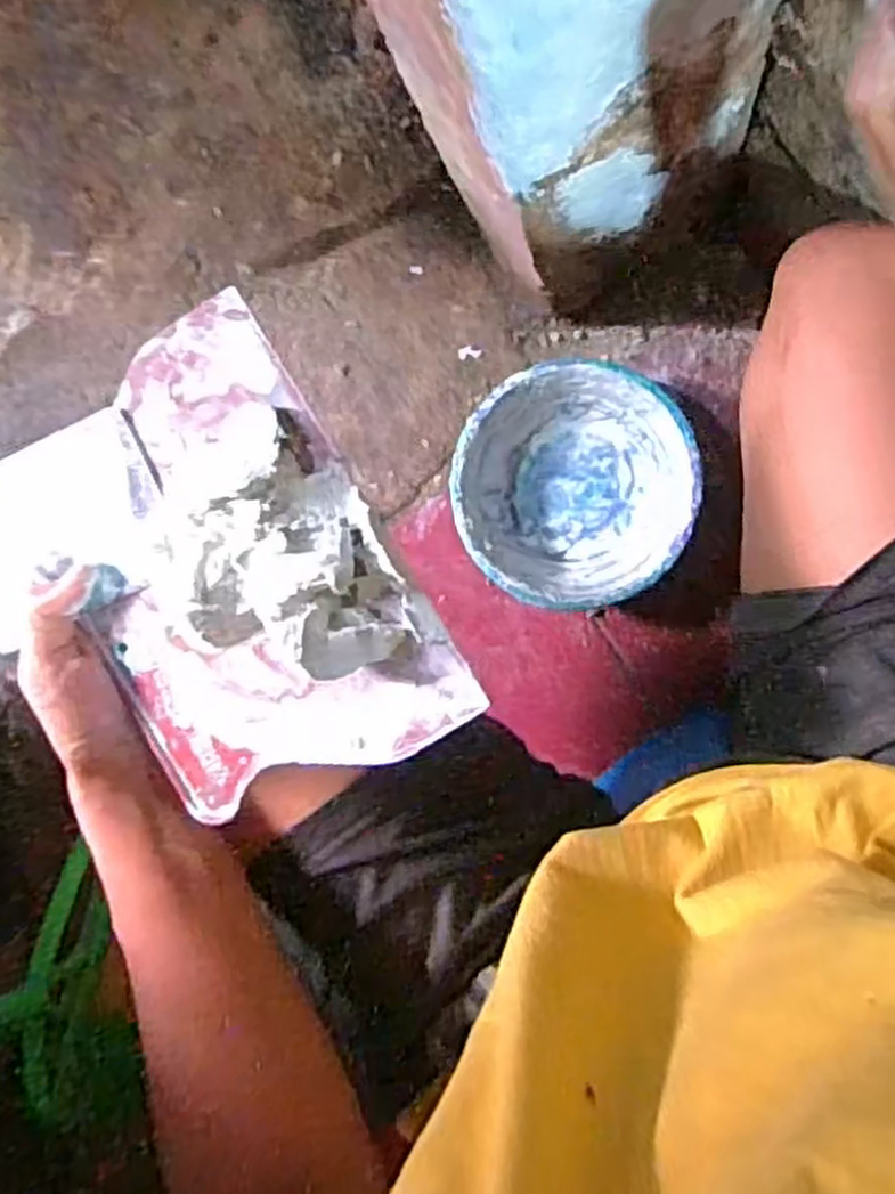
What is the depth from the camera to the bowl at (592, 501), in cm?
76.7
